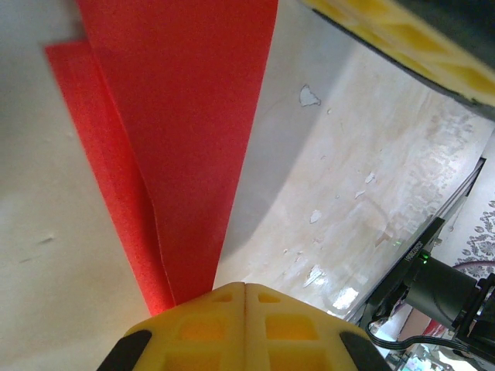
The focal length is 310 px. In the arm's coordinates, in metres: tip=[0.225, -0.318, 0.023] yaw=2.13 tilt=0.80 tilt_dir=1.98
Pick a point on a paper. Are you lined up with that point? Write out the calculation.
Paper: pixel (185, 139)
Spot straight below the gripper: (226, 283)
Offset right in the image ~ -0.012 m
Offset up in the image ~ 0.055 m
Image right, in the arm's axes = (cos(yaw), sin(yaw)) = (cos(2.13), sin(2.13)) = (-0.531, 0.848)
Image up, in the arm's axes = (-sin(yaw), cos(yaw)) = (-0.848, -0.531)
Move = offset right * image right + offset up * image up = -0.012 * (-0.531, 0.848) + 0.055 * (-0.848, -0.531) = (-0.040, -0.039) m
New position = tip + move = (0.225, -0.318) + (-0.040, -0.039) = (0.185, -0.357) m
Length of the move = sqrt((-0.040)**2 + (-0.039)**2) = 0.056 m
Lined up (within 0.02 m)? 0.056 >= 0.02, so no
